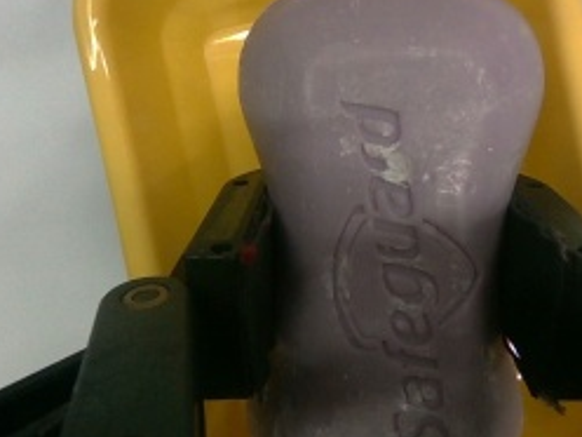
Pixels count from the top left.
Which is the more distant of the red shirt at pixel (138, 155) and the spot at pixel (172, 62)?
I don't see any red shirt in this image.
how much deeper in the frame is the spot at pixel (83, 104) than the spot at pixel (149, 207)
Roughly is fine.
38 millimeters
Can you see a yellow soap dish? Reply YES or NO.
YES
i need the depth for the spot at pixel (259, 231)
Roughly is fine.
77 millimeters
